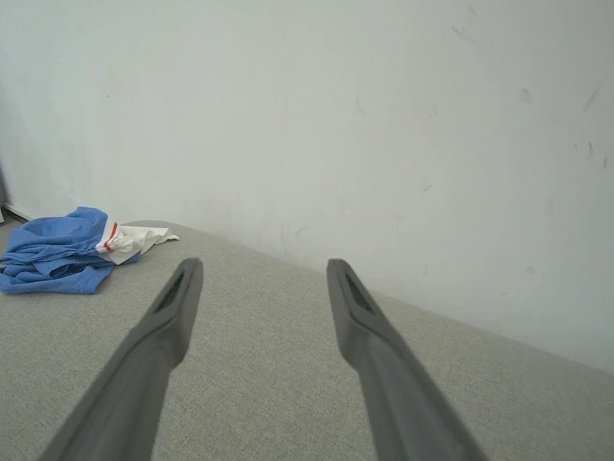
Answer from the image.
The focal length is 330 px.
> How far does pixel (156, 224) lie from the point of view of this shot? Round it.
It's about 63 cm away.
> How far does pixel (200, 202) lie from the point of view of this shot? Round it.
It's about 73 cm away.
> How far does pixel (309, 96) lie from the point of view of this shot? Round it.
It's about 53 cm away.
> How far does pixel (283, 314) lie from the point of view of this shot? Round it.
It's about 36 cm away.
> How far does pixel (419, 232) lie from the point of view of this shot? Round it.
It's about 51 cm away.
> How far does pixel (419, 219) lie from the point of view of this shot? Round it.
It's about 51 cm away.
